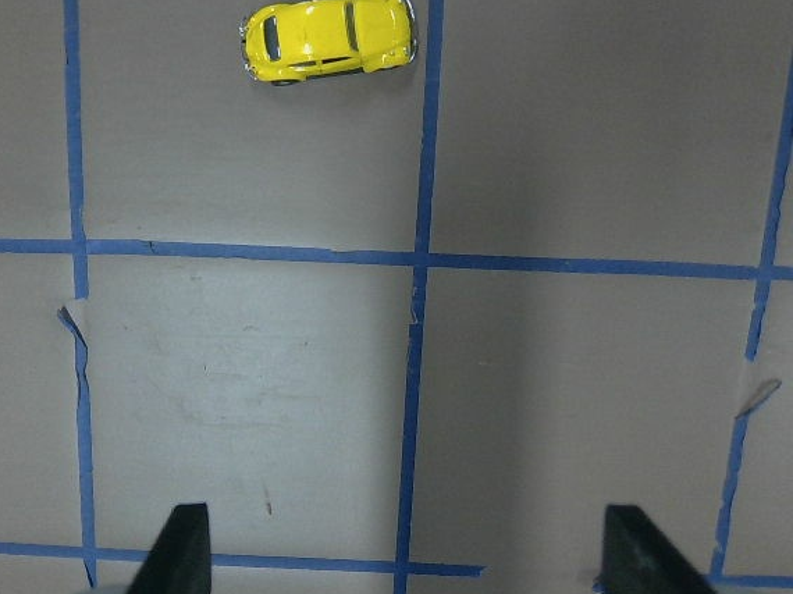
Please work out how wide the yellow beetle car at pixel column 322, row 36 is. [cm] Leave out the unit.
4.5
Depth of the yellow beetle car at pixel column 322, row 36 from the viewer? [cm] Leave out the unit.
40.1
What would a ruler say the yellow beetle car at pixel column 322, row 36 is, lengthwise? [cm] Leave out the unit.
11.3
